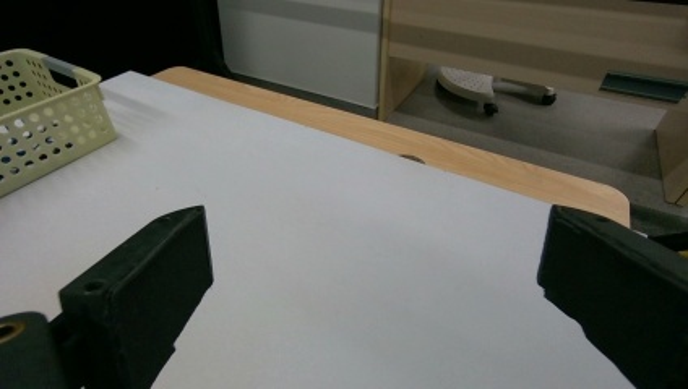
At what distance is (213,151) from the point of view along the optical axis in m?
0.45

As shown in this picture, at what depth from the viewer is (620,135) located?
155.4cm

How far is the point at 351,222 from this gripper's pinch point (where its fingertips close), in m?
0.24

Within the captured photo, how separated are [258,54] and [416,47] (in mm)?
810

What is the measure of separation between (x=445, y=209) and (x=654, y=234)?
117.9 cm

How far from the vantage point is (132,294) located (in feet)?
0.20

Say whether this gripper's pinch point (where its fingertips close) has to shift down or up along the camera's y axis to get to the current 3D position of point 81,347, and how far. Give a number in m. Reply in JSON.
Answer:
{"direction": "down", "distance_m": 0.019}

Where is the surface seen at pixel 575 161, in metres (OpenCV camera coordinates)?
(0.935, -0.132, 1.413)

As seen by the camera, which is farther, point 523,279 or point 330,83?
point 330,83

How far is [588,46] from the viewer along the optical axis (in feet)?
3.67

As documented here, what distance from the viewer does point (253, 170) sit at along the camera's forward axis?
1.377 feet

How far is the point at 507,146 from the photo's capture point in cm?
149.8

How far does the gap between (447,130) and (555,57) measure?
0.52 metres

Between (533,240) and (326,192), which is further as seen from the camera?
(326,192)

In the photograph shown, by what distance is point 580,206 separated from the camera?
1.293 feet

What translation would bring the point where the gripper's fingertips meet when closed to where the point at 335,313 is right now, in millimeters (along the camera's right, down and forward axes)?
(-15, 88, 166)

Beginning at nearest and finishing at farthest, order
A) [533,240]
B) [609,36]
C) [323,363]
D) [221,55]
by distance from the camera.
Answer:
[323,363]
[533,240]
[609,36]
[221,55]

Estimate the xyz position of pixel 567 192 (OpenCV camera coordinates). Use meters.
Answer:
(0.264, -0.002, 0.413)

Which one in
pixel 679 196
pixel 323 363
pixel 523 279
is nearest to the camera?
pixel 323 363

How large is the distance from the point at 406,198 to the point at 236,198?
184 mm

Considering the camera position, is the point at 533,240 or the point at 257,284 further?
the point at 533,240

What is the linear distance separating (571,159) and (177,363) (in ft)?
5.24

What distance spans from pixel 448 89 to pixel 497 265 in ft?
5.37

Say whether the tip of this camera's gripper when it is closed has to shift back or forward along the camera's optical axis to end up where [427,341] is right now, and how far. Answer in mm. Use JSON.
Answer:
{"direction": "forward", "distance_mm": 149}

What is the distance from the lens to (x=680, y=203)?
1.21 m

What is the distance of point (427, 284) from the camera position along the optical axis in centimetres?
29.8

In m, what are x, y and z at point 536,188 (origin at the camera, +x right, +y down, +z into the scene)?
(0.230, -0.006, 0.419)
